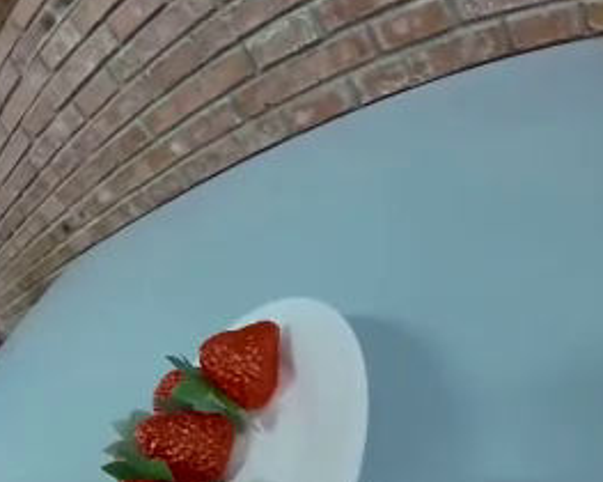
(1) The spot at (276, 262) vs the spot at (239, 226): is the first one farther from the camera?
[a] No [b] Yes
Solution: a
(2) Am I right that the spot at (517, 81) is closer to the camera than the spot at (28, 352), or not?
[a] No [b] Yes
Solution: b
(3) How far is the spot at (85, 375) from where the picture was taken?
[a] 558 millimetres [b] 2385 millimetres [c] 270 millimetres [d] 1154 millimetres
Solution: c
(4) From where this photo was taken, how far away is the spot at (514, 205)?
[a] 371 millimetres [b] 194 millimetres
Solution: b
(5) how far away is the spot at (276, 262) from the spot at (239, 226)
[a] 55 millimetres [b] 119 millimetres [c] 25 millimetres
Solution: b
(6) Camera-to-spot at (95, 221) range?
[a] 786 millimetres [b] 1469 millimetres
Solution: a
